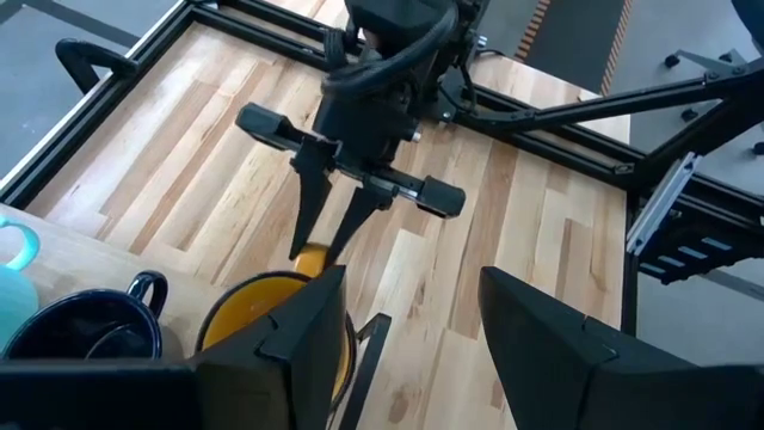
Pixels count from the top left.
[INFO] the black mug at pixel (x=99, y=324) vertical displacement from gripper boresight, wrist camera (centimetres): 13 down
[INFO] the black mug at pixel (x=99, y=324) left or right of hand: left
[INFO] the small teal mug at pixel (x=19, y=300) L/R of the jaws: left
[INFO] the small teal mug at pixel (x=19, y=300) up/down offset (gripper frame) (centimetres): 12 down
